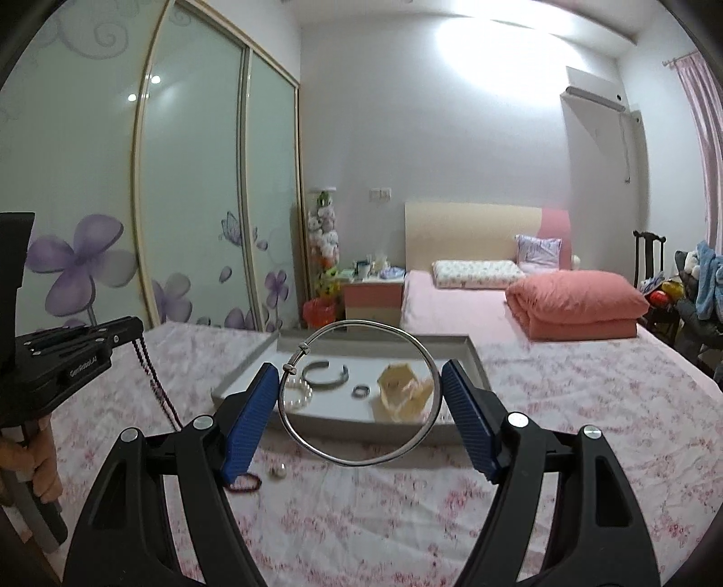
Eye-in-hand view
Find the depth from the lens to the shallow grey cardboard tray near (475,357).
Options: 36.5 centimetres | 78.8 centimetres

36.5 centimetres

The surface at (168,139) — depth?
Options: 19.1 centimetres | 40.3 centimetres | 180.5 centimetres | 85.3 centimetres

85.3 centimetres

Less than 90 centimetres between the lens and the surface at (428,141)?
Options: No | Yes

No

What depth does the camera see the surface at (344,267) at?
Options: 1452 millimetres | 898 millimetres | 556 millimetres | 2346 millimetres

2346 millimetres

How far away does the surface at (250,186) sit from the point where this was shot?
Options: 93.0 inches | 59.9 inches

59.9 inches

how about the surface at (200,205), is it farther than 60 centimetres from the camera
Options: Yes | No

Yes

